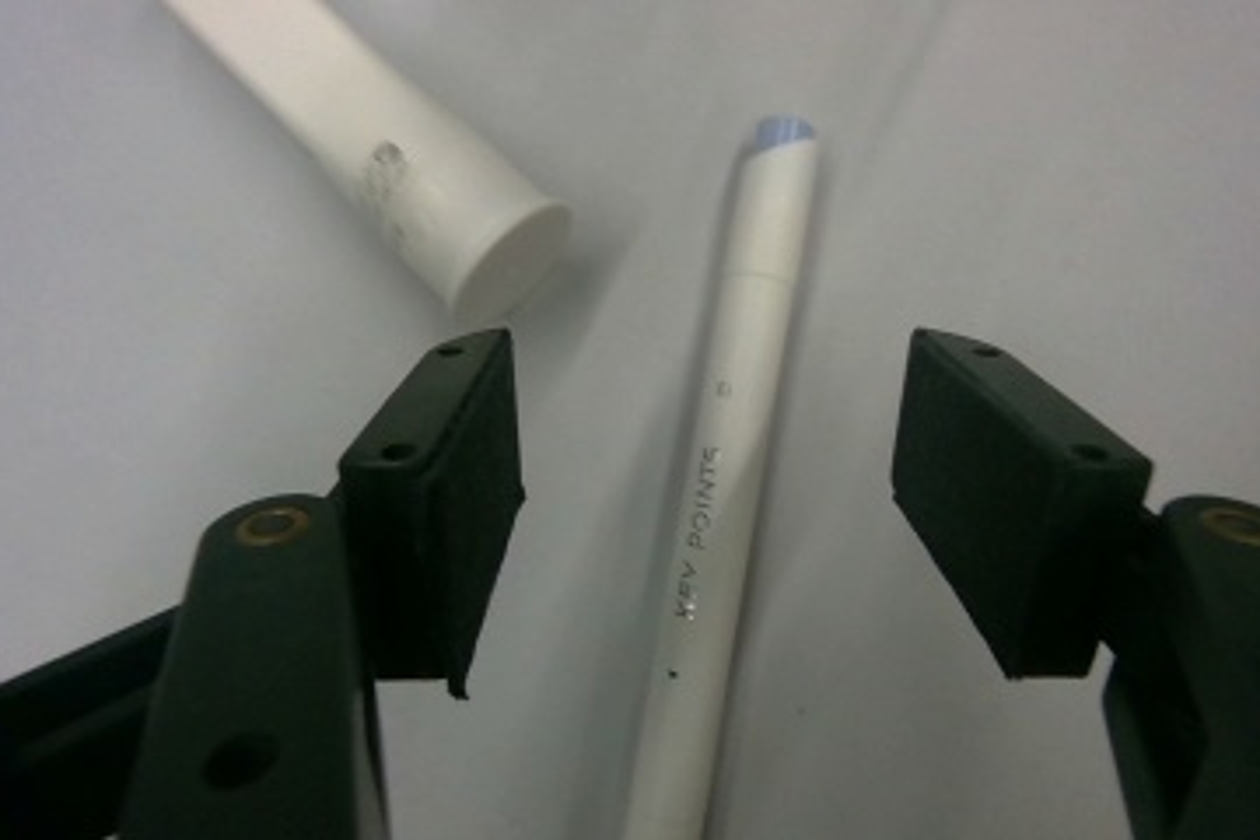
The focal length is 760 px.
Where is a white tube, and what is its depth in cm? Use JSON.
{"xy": [666, 799], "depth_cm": 12.3}
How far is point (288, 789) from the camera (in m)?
0.05
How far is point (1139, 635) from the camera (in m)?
0.07
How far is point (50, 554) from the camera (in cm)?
14.4
